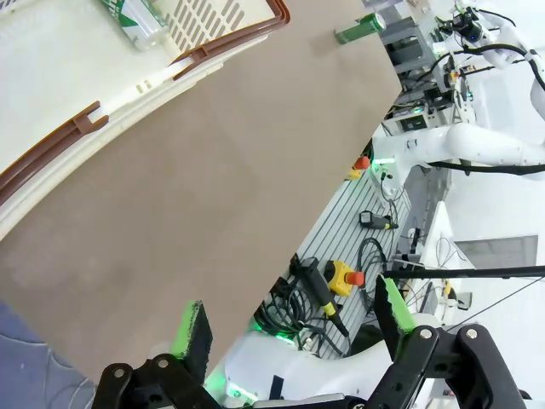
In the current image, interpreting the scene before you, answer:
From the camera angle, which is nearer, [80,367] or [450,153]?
[80,367]

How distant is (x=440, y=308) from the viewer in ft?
3.898

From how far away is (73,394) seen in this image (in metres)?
0.377

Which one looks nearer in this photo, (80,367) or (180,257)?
(80,367)

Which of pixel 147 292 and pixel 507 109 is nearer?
pixel 147 292

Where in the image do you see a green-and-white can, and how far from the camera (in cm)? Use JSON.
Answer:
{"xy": [129, 15], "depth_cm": 31.6}

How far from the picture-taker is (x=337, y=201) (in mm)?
895

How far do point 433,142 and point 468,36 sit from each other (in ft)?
1.323

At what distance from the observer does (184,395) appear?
7.7 cm

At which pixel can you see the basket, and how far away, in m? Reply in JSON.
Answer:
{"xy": [60, 69], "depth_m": 0.294}

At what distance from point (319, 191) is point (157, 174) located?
13.43 inches

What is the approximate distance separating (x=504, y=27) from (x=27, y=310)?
1.390 meters

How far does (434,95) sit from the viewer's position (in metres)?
2.384

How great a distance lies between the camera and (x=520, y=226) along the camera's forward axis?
226.0cm

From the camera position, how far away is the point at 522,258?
87.8 cm

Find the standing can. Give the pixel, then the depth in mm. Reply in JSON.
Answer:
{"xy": [362, 28], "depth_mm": 669}

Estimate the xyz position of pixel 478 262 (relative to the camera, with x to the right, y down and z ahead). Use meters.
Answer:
(0.854, 0.219, 1.081)

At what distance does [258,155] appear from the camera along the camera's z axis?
1.696ft

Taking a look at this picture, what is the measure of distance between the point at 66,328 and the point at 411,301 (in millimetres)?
1057

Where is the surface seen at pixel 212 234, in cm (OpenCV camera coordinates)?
(-8.9, 3.6, 44.8)
